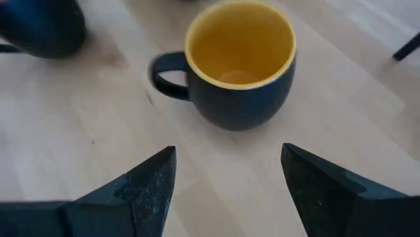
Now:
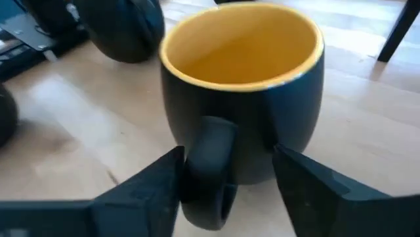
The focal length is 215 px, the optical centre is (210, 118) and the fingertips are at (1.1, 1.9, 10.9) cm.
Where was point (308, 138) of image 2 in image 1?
[274, 113]
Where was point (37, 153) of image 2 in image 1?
[99, 61]
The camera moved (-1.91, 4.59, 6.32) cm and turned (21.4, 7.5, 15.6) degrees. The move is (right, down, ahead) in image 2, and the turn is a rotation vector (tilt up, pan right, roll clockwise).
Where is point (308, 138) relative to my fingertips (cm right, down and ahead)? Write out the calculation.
Same point in image 1: (274, 113)
Lens distortion: small
Corrected for the turn = (274, 113) rotated by (-21.4, -7.5, -15.6) degrees = (254, 180)
Disparity in x = 254 - 308 = -54 px
Pixels from centre = 254 - 210 = 44 px
Depth = (focal length * move right - pixels from centre * move ahead) / disparity = (215 * (-1.91) - 44 * 6.32) / (-54) = (-410.65 - 278.08) / (-54) = -688.73 / (-54) = 12.8 cm
Right of the camera = (x - centre x) * depth / focal length = (308 - 210) * 12.8 / 215 = 5.8 cm
Down from the camera = (y - centre y) * depth / focal length = (138 - 118) * 12.8 / 215 = 1.2 cm
From the fingertips = (right, down, depth) - fingertips = (5.8, 1.2, 12.8) - (1.1, 1.9, 10.9) = (4.7, -0.7, 1.9) cm
If I closed now, would that point be between the fingertips? no
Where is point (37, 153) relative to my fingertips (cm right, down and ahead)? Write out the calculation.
Same point in image 1: (99, 61)
Lens distortion: small
Corrected for the turn = (99, 61) rotated by (-21.4, -7.5, -15.6) degrees = (60, 179)
Disparity in y = 179 - 153 = 26 px
Pixels from centre = 179 - 118 = 61 px
Depth = (focal length * move down - pixels from centre * move ahead) / disparity = (215 * 4.59 - 61 * 6.32) / 26 = (986.85 - 385.52) / 26 = 601.33 / 26 = 23.1 cm
Right of the camera ~ -18.9 cm
Down from the camera ~ 3.8 cm
From the fingertips = (right, down, depth) - fingertips = (-18.9, 3.8, 23.1) - (1.1, 1.9, 10.9) = (-20.0, 1.9, 12.2) cm
If I closed now, would that point be between the fingertips? no
